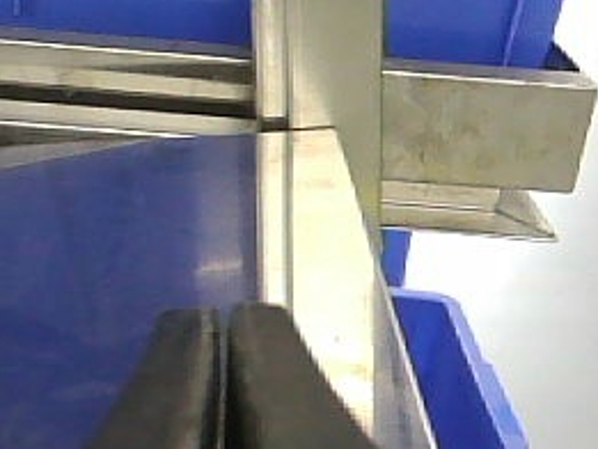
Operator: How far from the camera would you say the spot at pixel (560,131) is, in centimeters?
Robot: 66.0 centimeters.
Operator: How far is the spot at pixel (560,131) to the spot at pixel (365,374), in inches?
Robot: 11.9 inches.
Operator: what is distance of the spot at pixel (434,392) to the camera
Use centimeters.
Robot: 118.8 centimeters.
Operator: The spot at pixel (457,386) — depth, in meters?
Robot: 1.149 meters.
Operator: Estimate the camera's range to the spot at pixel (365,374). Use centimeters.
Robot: 40.7 centimeters.
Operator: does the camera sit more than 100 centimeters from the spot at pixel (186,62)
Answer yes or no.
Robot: No.
